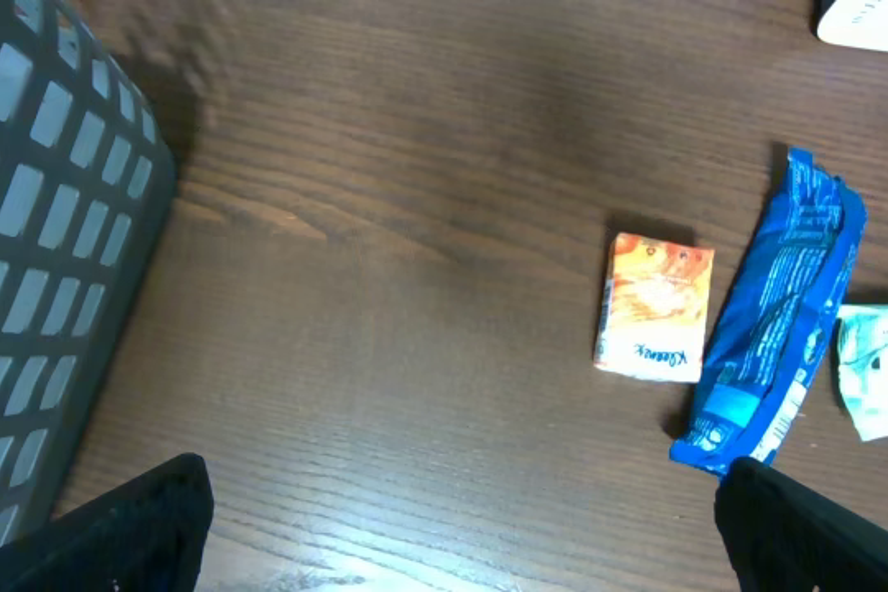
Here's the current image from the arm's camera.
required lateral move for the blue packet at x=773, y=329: Right
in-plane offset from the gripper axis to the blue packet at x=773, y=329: Right: 16.7 centimetres, down: 6.8 centimetres
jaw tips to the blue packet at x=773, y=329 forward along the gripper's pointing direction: 17.8 centimetres
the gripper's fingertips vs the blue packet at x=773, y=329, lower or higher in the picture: Lower
